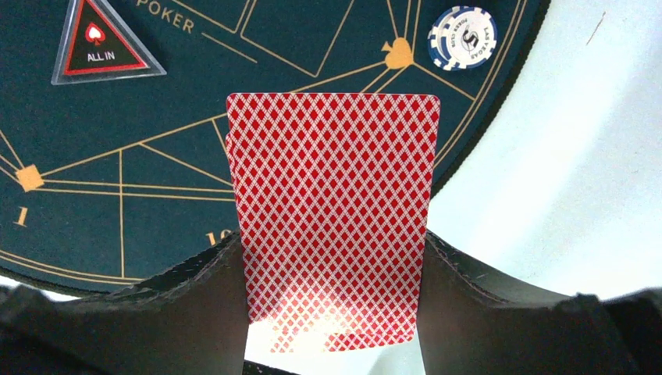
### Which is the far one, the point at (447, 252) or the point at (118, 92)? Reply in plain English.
That would be the point at (118, 92).

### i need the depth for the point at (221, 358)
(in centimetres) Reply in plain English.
That's 9.5 centimeters.

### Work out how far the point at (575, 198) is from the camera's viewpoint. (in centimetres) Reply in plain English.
Somewhere near 30.2 centimeters.

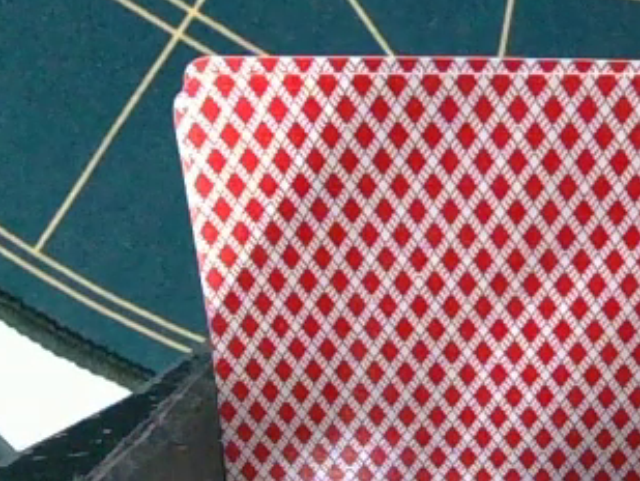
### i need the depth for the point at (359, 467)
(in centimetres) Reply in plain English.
That's 8.6 centimeters.

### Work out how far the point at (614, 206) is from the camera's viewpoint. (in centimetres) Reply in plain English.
Somewhere near 10.2 centimeters.

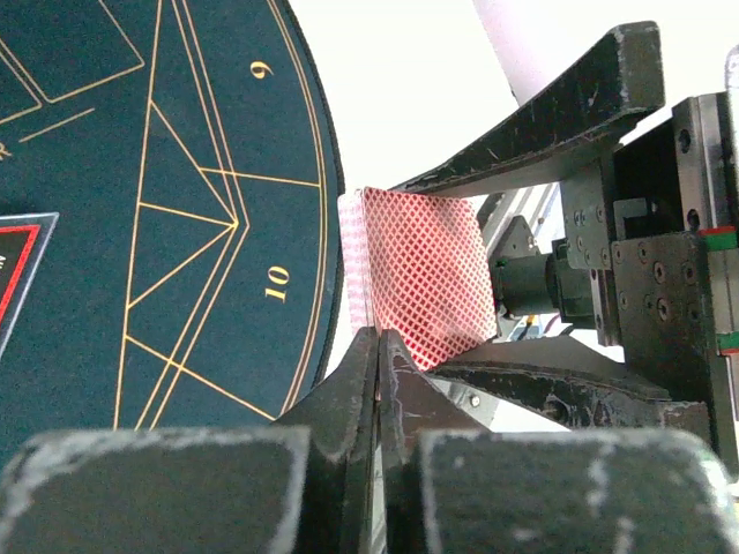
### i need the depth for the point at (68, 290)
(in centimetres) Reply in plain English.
That's 24.5 centimeters.

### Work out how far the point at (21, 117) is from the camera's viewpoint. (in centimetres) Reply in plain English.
Somewhere near 24.0 centimeters.

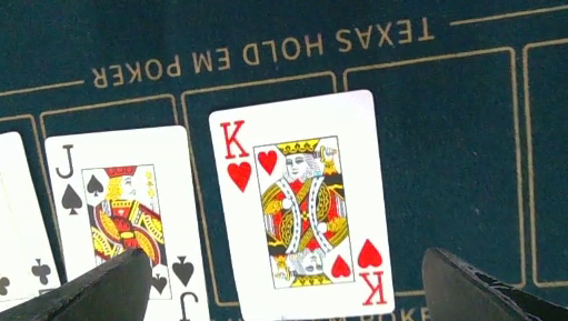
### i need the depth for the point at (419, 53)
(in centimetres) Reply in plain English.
That's 17.5 centimeters.

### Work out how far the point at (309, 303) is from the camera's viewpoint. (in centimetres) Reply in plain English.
Somewhere near 19.1 centimeters.

